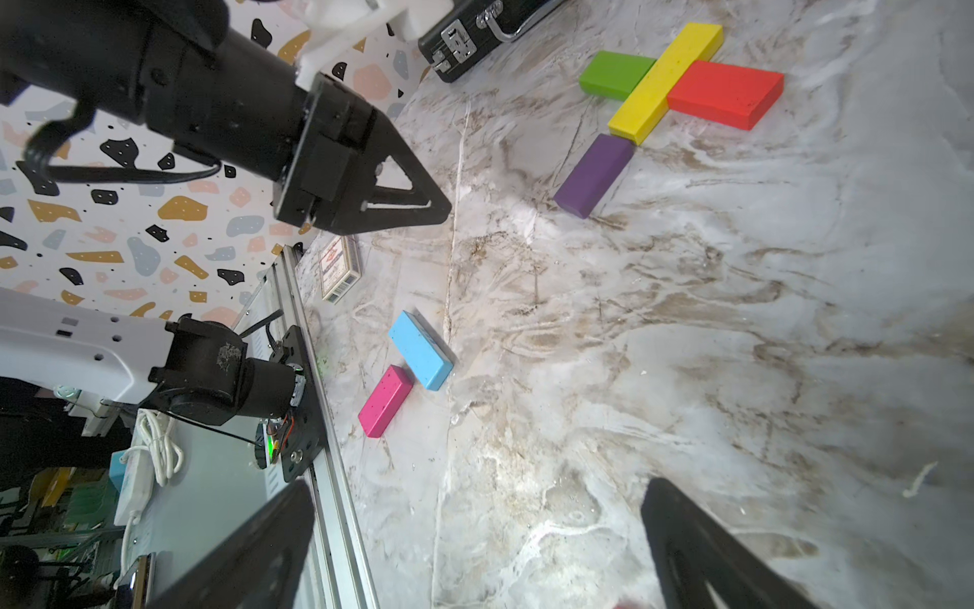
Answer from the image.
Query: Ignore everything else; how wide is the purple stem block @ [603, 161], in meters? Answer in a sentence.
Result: From the image, the width of the purple stem block @ [603, 161] is estimated at 0.031 m.
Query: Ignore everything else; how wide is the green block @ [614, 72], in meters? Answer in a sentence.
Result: From the image, the width of the green block @ [614, 72] is estimated at 0.038 m.
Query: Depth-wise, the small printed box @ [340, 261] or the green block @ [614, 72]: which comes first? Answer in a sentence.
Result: Of the small printed box @ [340, 261] and the green block @ [614, 72], the camera is closer to the green block.
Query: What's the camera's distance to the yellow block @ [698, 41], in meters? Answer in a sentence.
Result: The distance from the camera to the yellow block @ [698, 41] is 0.252 m.
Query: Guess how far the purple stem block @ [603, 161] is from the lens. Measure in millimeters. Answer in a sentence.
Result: From the viewpoint of this photo, the purple stem block @ [603, 161] is 266 mm away.
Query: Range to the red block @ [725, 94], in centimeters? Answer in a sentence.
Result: The z-distance from the camera to the red block @ [725, 94] is 22.6 cm.
